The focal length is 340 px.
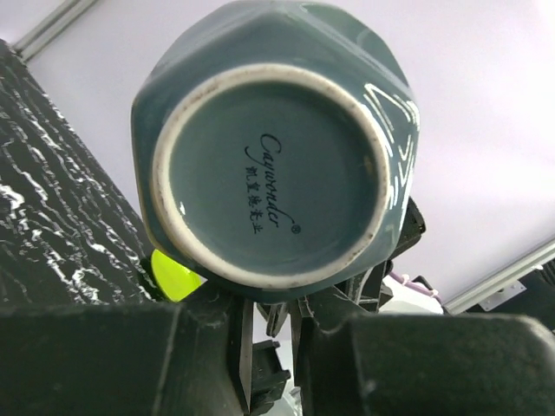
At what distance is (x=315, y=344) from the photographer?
6.9 centimetres

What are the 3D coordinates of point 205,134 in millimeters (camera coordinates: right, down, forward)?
(-14, -14, 64)

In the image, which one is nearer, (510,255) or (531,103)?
(531,103)

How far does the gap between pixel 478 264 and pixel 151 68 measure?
862mm

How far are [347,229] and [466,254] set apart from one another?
825mm

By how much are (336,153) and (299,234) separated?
19 millimetres

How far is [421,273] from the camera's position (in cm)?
78.6

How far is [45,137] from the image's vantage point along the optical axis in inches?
23.55

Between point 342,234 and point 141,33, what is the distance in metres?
0.818

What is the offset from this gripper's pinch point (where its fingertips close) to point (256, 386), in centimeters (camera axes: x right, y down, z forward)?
(-2.8, 21.6, 30.3)

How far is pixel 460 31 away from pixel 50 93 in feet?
2.833

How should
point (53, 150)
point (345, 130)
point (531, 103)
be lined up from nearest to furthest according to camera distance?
point (345, 130)
point (53, 150)
point (531, 103)

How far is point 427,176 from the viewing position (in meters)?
0.744

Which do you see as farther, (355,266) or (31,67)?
(31,67)

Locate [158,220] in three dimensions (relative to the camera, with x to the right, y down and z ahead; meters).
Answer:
(-0.025, 0.002, 0.071)

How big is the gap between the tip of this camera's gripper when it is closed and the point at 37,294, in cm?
38.8

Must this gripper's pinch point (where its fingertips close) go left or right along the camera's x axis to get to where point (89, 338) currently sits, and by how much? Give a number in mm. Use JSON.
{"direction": "left", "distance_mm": 16}

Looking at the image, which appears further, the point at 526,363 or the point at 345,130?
the point at 345,130

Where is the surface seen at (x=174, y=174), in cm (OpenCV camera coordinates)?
(-2.0, -0.7, 6.6)

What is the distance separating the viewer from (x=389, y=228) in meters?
0.075

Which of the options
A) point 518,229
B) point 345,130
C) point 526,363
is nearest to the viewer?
point 526,363

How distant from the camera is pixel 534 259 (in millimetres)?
758

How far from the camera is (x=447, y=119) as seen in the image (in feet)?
2.364

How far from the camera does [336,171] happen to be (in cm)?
6.6

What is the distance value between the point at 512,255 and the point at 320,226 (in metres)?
0.887

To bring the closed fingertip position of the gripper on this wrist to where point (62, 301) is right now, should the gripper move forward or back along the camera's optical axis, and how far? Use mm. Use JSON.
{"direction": "forward", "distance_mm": 274}

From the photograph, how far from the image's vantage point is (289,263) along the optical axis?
0.074 metres
